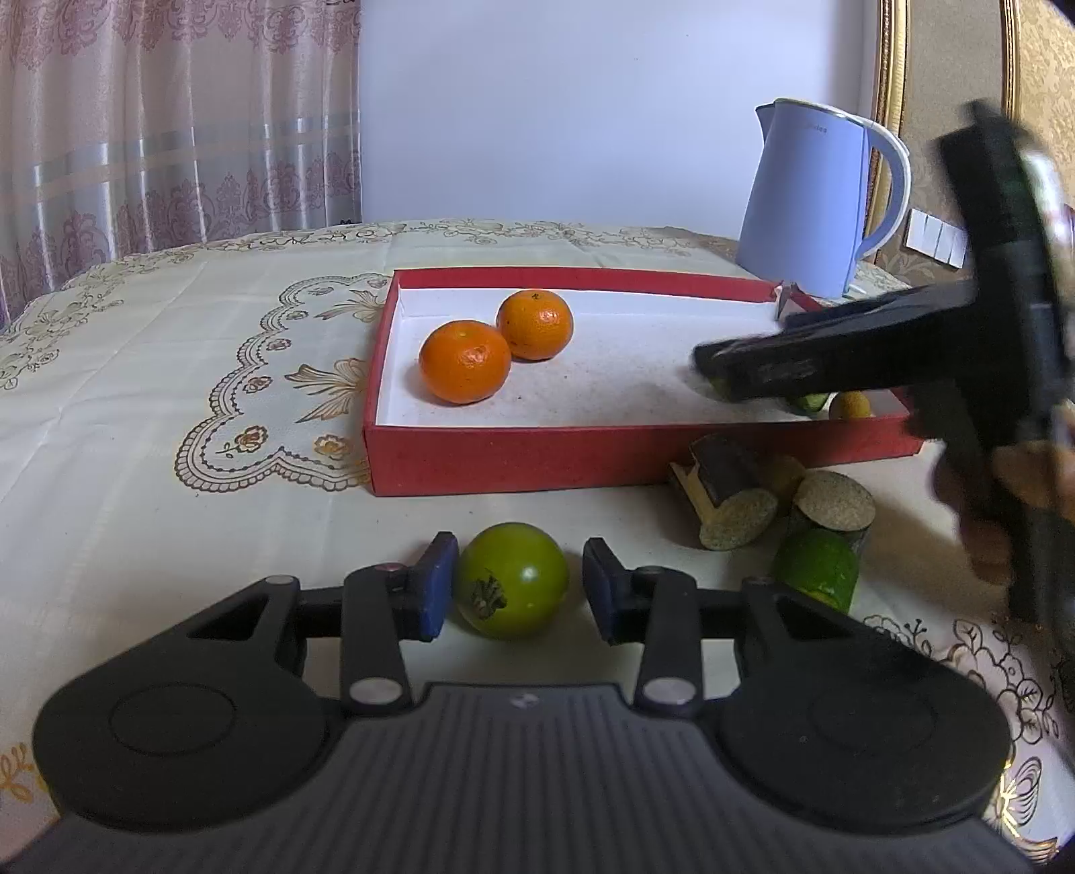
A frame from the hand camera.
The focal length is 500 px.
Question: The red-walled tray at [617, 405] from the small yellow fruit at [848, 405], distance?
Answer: approximately 0.138 meters

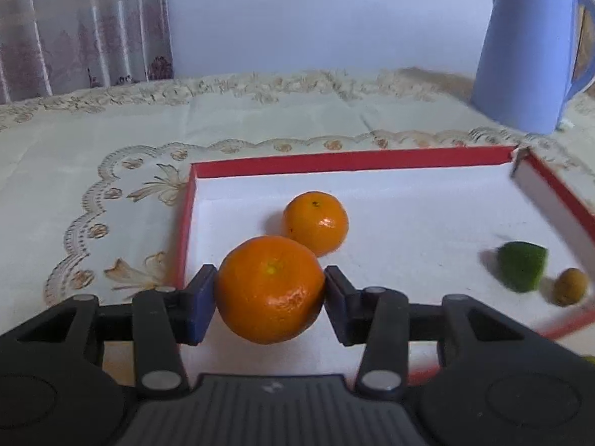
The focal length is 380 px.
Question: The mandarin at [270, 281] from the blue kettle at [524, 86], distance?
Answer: approximately 0.484 meters

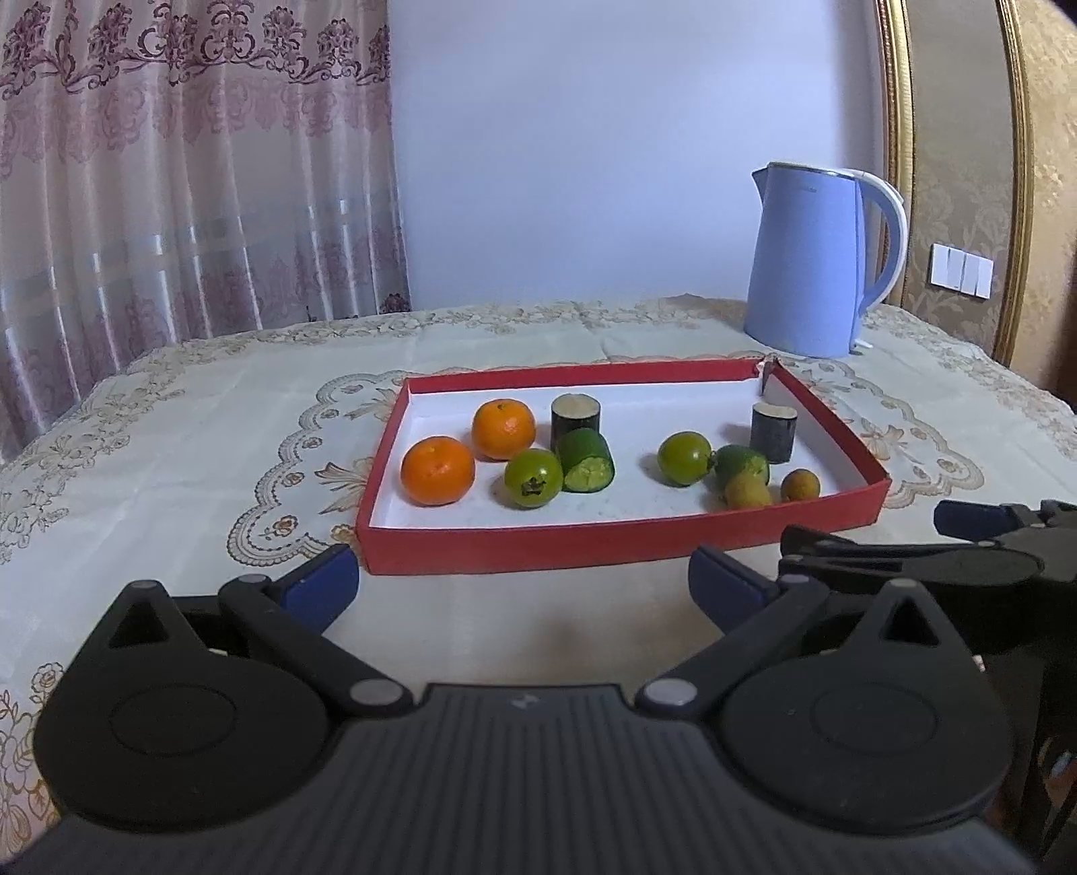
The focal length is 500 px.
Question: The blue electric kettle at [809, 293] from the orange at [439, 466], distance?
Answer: approximately 0.473 meters

